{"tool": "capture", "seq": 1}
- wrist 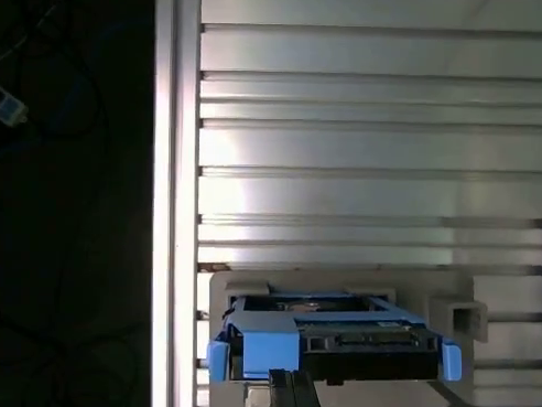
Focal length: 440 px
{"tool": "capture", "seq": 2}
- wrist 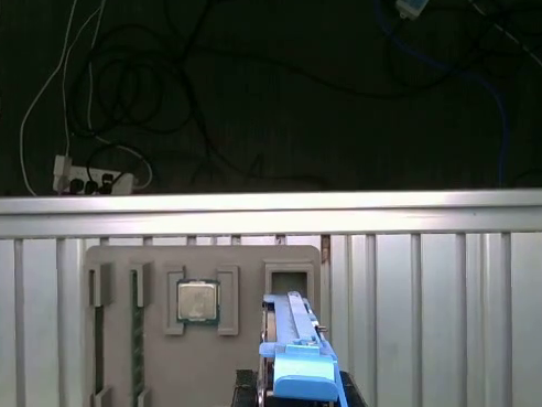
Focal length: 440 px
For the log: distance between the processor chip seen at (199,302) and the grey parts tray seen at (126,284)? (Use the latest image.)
6.7 cm
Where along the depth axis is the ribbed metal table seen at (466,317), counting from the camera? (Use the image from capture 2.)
38.4 cm
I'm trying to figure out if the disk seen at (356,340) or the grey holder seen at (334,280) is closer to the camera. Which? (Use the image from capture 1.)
the disk
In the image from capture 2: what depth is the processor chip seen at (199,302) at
36.7 cm
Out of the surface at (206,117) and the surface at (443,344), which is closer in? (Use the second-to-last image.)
the surface at (443,344)
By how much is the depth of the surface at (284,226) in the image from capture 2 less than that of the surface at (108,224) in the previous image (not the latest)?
80.1 cm
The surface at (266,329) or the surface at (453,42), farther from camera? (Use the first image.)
the surface at (453,42)
